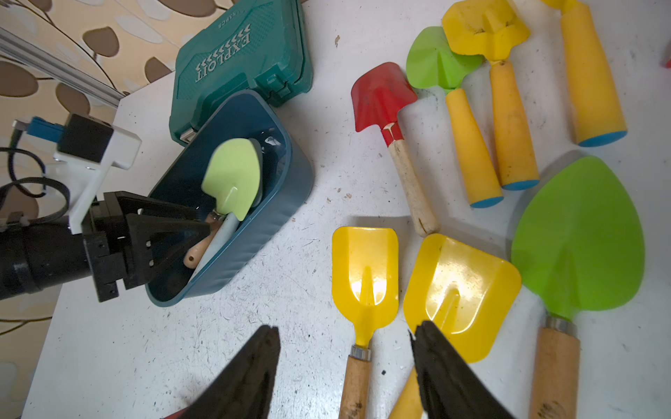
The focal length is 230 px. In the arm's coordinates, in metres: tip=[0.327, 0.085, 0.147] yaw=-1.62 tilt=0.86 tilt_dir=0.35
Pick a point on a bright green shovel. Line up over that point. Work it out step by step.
Bright green shovel: pixel (578, 252)
Where the gripper would land: (402, 311)
Error right in the image: about 0.129 m
Error up in the image: about 0.042 m
Image right, in the arm's axes = (cos(yaw), sin(yaw)) = (cos(-1.62), sin(-1.62)) = (-0.049, -0.999)
Image up, in the arm's axes = (-sin(yaw), cos(yaw)) = (0.999, -0.049)
Move = error right * image right + error up * image up = 0.129 * (-0.049, -0.999) + 0.042 * (0.999, -0.049) = (0.036, -0.131) m
Goal = tip + move = (0.327, 0.085) + (0.036, -0.131) = (0.363, -0.046) m
Length of the move = sqrt(0.036^2 + (-0.131)^2) = 0.136 m
Lined up already (within 0.02 m)? 0.136 >= 0.02, so no
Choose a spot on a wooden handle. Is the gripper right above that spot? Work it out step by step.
Wooden handle: pixel (557, 346)
Where the gripper would land: (402, 311)
Error right in the image: about 0.101 m
Error up in the image: about -0.016 m
Image right, in the arm's axes = (cos(yaw), sin(yaw)) = (cos(-1.62), sin(-1.62)) = (-0.049, -0.999)
Image up, in the arm's axes = (-sin(yaw), cos(yaw)) = (0.999, -0.049)
Move = error right * image right + error up * image up = 0.101 * (-0.049, -0.999) + (-0.016) * (0.999, -0.049) = (-0.021, -0.100) m
Goal = tip + move = (0.327, 0.085) + (-0.021, -0.100) = (0.306, -0.015) m
Length of the move = sqrt((-0.021)^2 + (-0.100)^2) = 0.102 m
Lined up (within 0.02 m)? 0.102 >= 0.02, so no
